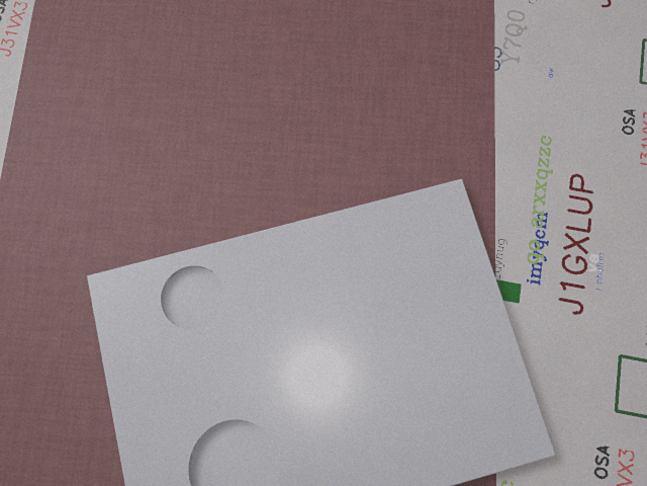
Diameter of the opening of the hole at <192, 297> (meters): 0.04
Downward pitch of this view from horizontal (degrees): 77
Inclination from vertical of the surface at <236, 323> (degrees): 90
